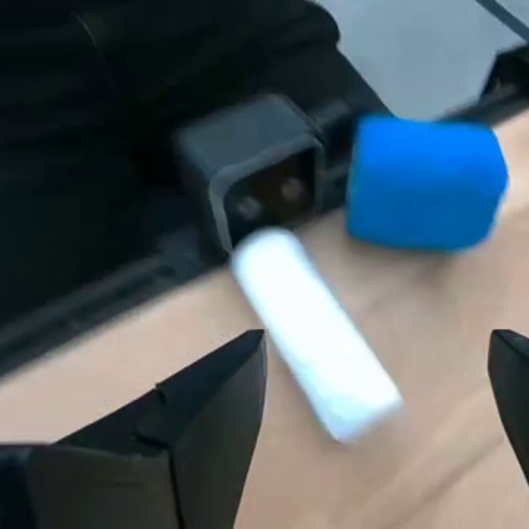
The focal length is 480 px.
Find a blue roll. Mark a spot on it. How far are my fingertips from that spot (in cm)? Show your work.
Where the fingertips would meet: at (376, 347), depth: about 10.9 cm
Blue roll: at (426, 185), depth: about 17.5 cm
Forward = object depth - fingertip depth = 17.5 - 10.9 = 6.6 cm
Right of the fingertips: about 2.5 cm
Down from the fingertips: about -4.8 cm
Straight-line distance = sqrt(forward^2 + right^2 + down^2) = sqrt(6.6^2 + 2.5^2 + (-4.8)^2) = 8.5 cm
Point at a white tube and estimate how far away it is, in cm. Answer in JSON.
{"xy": [346, 382], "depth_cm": 14.4}
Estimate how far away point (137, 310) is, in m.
0.189
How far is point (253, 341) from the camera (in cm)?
9.7
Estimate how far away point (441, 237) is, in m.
0.187
